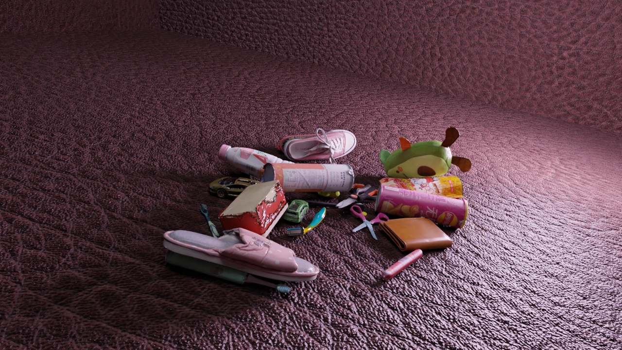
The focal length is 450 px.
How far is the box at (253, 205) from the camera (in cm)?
90.7
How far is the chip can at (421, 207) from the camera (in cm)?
108.5
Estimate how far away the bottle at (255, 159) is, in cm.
113.6
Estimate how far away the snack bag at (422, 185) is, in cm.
121.4
